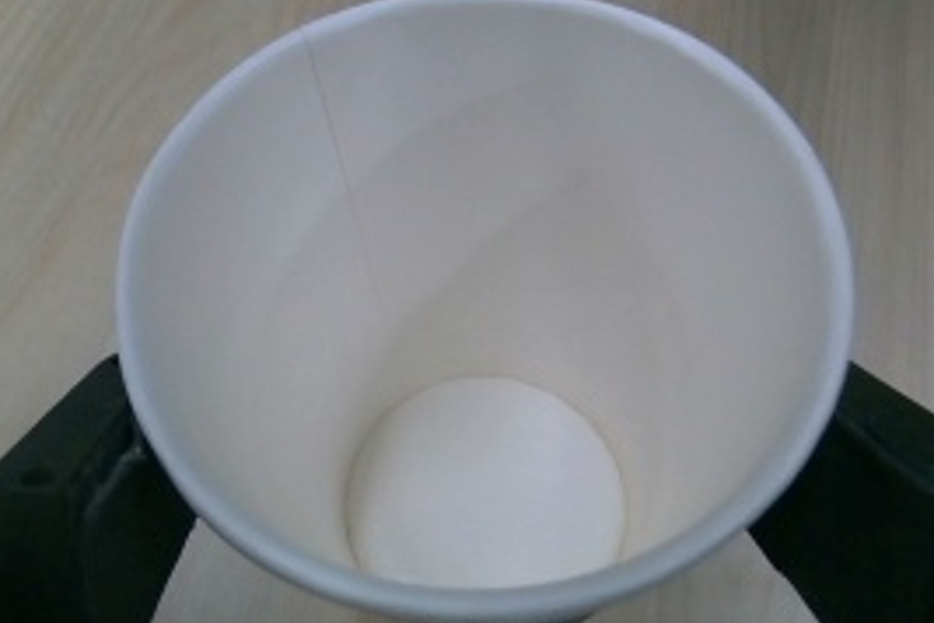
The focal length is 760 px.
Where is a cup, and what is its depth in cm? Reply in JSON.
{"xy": [487, 253], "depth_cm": 11.9}
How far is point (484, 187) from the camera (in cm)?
10.6
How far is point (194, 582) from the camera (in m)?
0.171
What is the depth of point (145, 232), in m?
0.077
